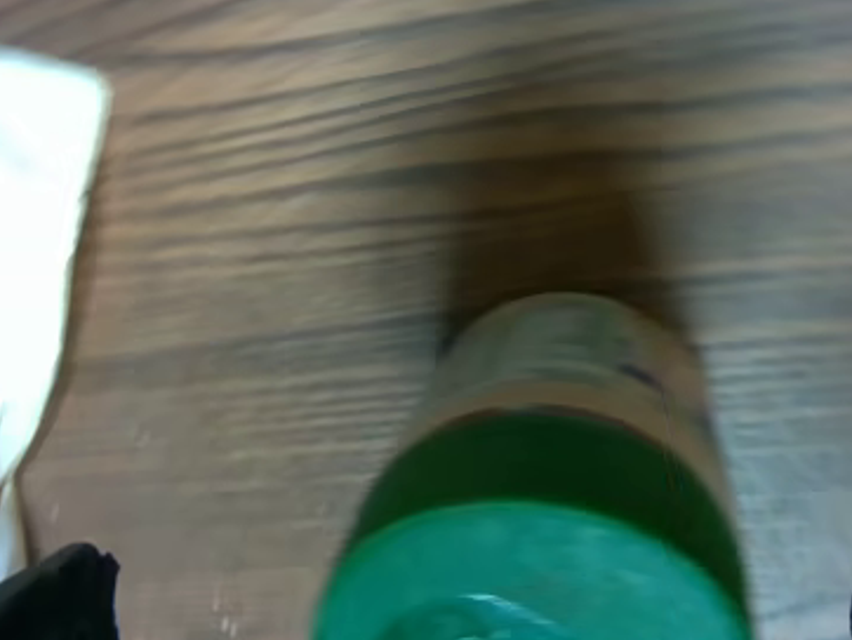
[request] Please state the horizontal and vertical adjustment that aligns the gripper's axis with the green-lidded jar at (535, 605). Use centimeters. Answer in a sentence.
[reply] Move 0.4 centimetres to the right and 0.4 centimetres down to align with the green-lidded jar at (535, 605).
